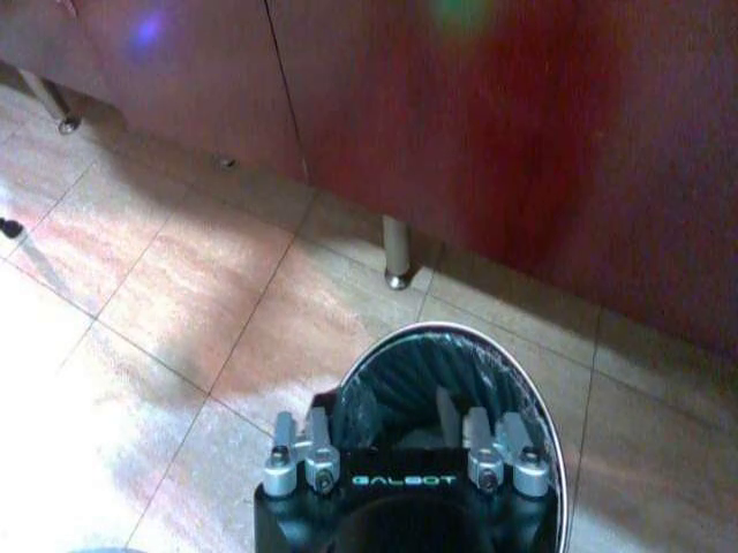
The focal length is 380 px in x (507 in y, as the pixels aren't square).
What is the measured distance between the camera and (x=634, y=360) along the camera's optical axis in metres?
0.631

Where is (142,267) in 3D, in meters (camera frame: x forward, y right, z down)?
(0.862, -0.530, -0.026)

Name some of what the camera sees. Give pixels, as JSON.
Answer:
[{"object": "trash bin", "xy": [525, 380]}]

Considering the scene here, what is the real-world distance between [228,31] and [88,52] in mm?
389

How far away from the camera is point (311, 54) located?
0.450 meters

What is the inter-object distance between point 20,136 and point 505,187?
4.618 ft

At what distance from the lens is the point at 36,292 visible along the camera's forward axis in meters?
0.870

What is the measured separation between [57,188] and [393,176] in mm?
1010

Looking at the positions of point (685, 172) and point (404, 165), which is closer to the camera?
point (685, 172)

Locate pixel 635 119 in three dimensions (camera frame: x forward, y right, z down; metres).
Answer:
(0.331, 0.234, -0.109)

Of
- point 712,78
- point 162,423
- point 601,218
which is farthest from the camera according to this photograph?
point 162,423

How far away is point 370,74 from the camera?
429 mm

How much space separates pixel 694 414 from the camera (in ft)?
1.929

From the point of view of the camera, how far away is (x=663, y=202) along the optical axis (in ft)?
1.200

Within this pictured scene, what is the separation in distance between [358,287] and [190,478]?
40.1cm

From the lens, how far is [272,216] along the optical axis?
87.3 centimetres

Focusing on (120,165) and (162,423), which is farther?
(120,165)

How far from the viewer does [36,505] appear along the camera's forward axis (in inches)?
26.48
